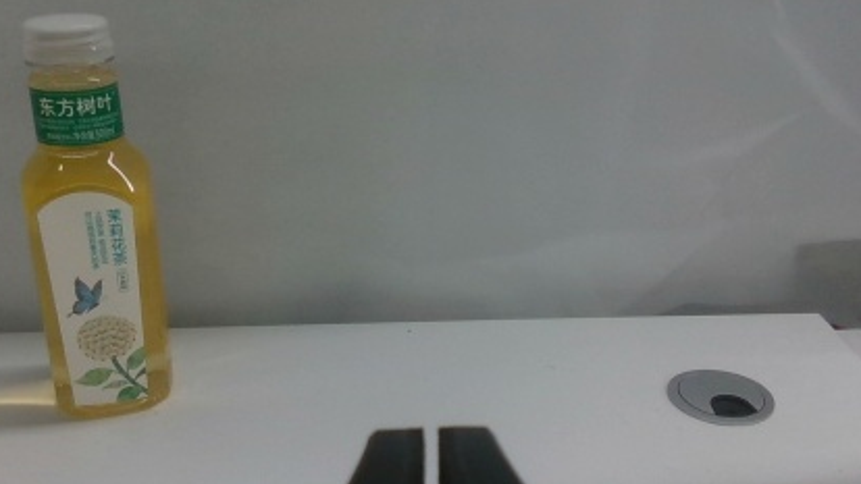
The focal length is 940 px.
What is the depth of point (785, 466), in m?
0.477
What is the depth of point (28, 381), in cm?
55.7
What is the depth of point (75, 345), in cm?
49.2
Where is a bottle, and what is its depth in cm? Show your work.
Location: (86, 171)
Edge pixels: (63, 15), (116, 414)
Size in pixels = √((116 − 63)² + (414 − 15)²) = 403 px
True size ≈ 21.2 cm
Depth = focal length × true size / size in pixels = 940 × 21.2 / 403 = 49.4 cm
